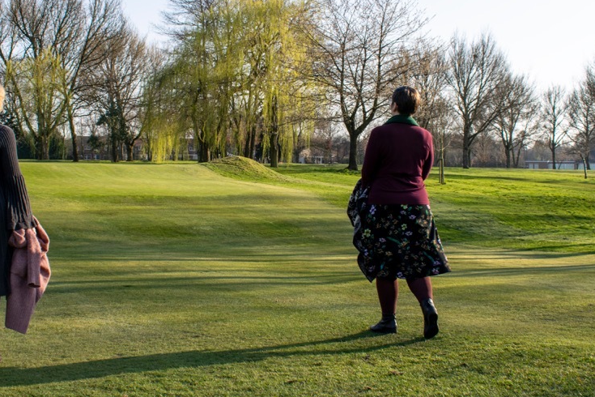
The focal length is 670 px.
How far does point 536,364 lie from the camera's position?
15.2 ft

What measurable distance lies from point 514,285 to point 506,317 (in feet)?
8.71

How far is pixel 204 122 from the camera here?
4269 centimetres

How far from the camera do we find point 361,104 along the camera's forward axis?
142 feet

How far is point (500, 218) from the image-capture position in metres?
25.5

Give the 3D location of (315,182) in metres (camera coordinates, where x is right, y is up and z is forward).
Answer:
(0.94, 0.85, 35.96)

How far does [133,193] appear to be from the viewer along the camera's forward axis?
24.7 meters

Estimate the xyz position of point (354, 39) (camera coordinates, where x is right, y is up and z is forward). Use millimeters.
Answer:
(3652, 10311, 43504)

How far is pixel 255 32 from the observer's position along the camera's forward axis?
42.1 metres

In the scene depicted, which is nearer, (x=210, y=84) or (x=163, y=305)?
(x=163, y=305)

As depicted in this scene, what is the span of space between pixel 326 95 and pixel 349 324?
126 ft

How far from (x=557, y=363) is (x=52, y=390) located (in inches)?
130

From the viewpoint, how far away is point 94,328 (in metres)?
6.01

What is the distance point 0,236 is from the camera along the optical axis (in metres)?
4.50

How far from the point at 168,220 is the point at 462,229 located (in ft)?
31.9

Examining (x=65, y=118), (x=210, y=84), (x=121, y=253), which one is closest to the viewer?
(x=121, y=253)

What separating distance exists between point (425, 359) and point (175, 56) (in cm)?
4058

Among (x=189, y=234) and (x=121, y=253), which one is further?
(x=189, y=234)

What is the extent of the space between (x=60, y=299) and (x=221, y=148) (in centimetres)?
3800

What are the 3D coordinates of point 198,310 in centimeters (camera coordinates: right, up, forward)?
(-102, -116, 693)

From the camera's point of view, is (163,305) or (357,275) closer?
(163,305)

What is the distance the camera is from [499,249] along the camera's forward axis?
1782 cm

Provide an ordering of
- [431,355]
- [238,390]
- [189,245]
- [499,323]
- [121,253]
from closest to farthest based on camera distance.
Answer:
[238,390]
[431,355]
[499,323]
[121,253]
[189,245]
